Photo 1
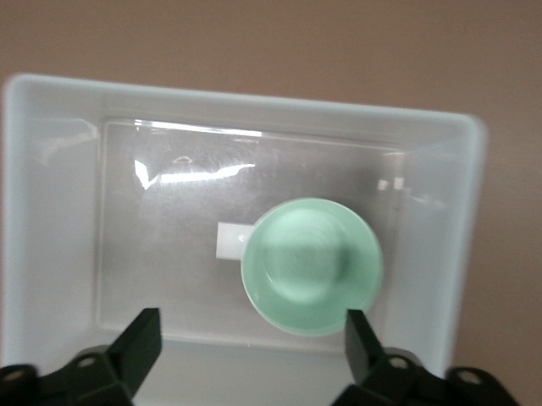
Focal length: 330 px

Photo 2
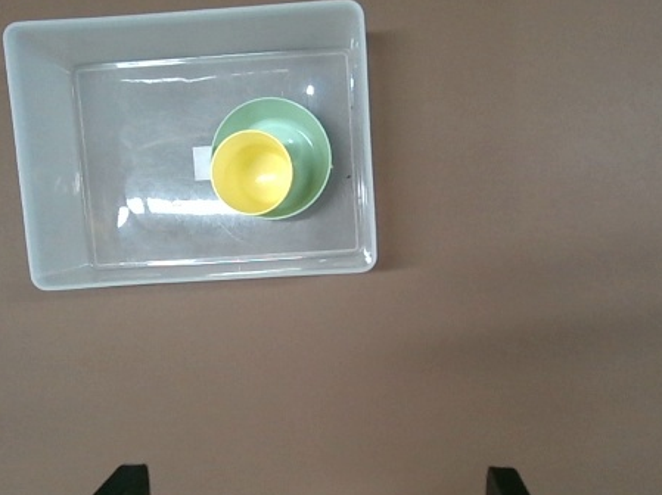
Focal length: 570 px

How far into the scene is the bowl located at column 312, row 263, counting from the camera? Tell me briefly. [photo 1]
About 33.0 cm from the camera.
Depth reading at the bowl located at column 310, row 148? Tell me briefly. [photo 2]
60.3 cm or so.
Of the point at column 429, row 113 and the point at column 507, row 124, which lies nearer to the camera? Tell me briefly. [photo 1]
The closer one is the point at column 429, row 113.
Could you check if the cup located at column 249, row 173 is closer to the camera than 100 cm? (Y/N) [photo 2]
Y
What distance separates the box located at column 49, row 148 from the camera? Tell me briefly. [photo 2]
Somewhere near 57.5 cm.
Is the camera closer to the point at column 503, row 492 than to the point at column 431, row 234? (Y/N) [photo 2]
Y
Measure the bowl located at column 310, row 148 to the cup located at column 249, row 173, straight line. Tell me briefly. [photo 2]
~8.4 cm
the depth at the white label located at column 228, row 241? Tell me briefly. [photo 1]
About 32.6 cm from the camera.
